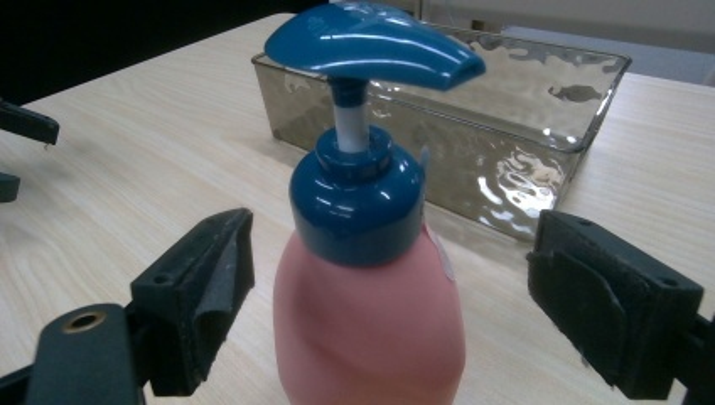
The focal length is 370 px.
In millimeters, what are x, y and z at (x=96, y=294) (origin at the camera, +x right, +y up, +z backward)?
(-168, -59, -235)

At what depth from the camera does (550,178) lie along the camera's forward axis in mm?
205

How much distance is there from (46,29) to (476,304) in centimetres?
106.6

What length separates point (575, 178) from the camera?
0.290m

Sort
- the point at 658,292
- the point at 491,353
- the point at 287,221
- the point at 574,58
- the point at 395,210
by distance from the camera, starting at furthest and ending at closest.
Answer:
the point at 574,58, the point at 287,221, the point at 491,353, the point at 395,210, the point at 658,292

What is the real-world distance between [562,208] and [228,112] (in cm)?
34.2

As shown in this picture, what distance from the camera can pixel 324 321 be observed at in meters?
0.102

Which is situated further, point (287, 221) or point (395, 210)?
point (287, 221)

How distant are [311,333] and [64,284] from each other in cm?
22.8

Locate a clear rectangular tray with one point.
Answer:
(525,161)

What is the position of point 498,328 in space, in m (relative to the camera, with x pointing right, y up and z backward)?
(0.078, -0.070, -0.202)

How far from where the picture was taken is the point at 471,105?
1.226 feet

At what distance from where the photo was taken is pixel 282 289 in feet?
0.305

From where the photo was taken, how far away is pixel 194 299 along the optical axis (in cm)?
6.8

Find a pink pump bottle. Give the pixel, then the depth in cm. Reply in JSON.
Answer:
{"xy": [371, 323], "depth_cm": 9.9}

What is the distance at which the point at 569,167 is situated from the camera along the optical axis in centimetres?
19.7

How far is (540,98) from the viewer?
328mm

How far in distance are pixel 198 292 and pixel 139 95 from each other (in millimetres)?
478

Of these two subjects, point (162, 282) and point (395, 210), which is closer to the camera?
point (162, 282)
